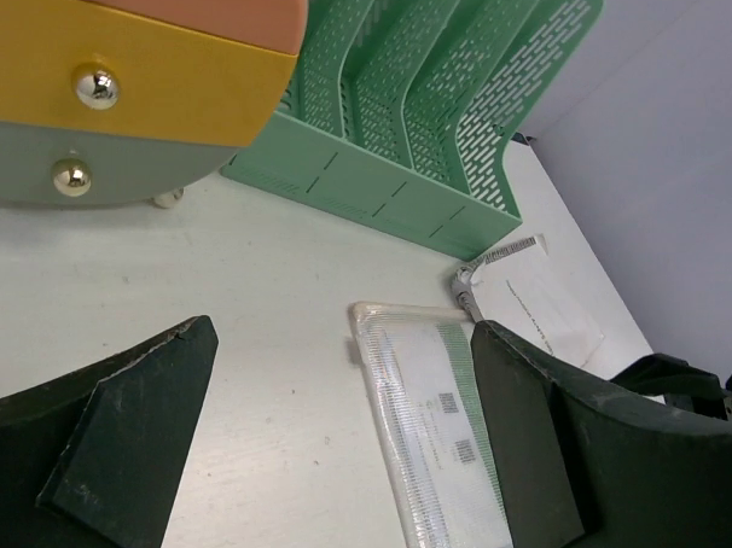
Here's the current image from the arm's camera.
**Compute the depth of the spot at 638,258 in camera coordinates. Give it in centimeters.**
Roughly 85.8 cm

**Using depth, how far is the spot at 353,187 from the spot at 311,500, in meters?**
Roughly 0.285 m

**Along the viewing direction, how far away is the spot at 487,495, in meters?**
Roughly 0.420 m

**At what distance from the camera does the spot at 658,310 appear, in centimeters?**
Roughly 83.1 cm

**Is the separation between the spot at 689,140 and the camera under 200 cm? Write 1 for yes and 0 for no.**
1

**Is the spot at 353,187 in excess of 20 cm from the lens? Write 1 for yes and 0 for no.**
1

